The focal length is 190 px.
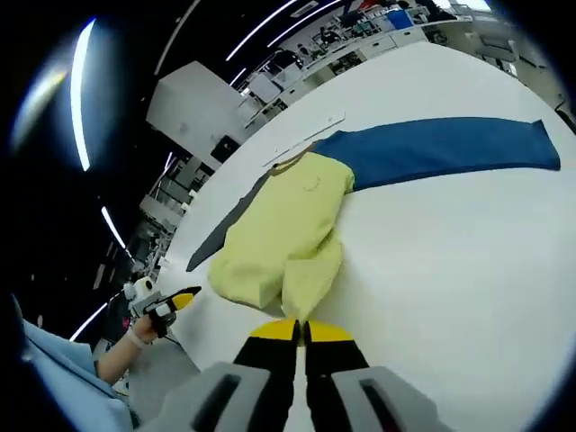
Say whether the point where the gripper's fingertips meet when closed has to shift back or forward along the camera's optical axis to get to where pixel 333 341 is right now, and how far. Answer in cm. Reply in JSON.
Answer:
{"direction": "back", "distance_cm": 4.7}

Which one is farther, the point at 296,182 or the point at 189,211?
the point at 189,211

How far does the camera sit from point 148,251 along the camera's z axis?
13.788ft

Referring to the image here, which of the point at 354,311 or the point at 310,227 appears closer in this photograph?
the point at 354,311

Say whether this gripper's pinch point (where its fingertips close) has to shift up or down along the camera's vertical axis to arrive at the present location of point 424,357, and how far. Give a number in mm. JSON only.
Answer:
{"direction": "down", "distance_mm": 40}

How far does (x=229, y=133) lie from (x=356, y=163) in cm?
284.1

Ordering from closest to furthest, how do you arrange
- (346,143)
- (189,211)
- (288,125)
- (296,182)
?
(346,143) < (296,182) < (288,125) < (189,211)

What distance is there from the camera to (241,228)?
386mm

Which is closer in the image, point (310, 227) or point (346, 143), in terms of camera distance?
point (310, 227)

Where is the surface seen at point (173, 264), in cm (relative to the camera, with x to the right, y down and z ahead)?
(-71.5, 19.8, 90.7)

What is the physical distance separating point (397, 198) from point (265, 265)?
19.3cm

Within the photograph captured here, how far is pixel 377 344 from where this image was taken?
0.411 ft

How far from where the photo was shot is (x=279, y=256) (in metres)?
0.26

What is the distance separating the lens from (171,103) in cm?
197.5

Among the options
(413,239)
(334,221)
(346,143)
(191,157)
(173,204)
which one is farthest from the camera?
(173,204)

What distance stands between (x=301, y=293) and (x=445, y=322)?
115 millimetres

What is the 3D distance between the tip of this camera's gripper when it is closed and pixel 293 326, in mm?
39

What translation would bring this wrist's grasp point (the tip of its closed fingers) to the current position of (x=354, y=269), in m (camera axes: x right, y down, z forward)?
(0.045, -0.015, 0.053)

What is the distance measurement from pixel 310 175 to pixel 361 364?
0.30 m

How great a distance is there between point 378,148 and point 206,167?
11.944 feet

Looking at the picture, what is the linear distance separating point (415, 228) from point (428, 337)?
0.328 feet

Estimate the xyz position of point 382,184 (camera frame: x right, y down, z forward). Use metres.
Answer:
(0.104, -0.055, 0.211)

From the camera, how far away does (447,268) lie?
0.381 feet

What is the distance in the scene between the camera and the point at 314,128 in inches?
17.87

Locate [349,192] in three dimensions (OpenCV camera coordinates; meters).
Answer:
(0.068, -0.049, 0.240)

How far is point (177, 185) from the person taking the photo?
479.2 cm

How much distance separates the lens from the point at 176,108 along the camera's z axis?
2.06 meters
